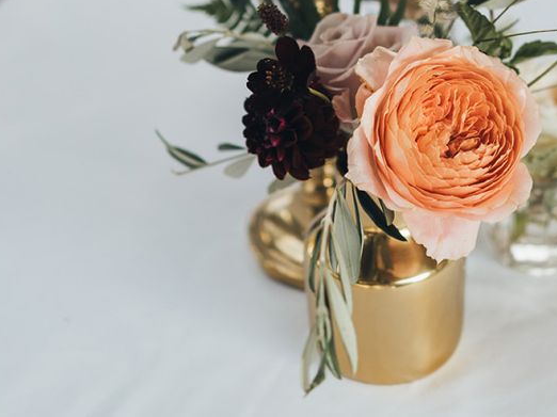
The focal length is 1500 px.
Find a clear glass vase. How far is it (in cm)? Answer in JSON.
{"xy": [545, 227], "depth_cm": 76.6}
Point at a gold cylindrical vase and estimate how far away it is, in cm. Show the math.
Location: (402, 310)
Endpoints: (394, 383), (398, 219)
Size in pixels = √((398 − 394)² + (383 − 219)²) = 164 px
Real size ≈ 7.5 cm
Distance from the camera = focal length × real size / size in pixels = 1500 × 7.5 / 164 = 68.6 cm
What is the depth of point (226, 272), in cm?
78.6
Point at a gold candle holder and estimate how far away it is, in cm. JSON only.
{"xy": [299, 198], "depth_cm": 79.4}
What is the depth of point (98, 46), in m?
1.000
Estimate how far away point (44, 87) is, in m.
0.950
